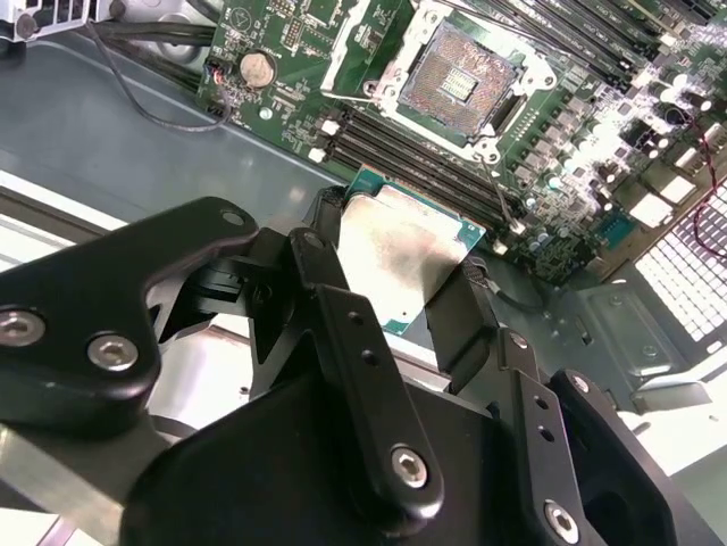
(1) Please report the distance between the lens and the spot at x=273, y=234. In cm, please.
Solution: 12.0
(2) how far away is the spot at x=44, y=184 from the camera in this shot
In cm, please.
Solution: 16.5
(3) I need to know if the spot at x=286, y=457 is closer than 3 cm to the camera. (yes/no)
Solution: no
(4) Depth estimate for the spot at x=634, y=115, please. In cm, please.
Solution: 28.5
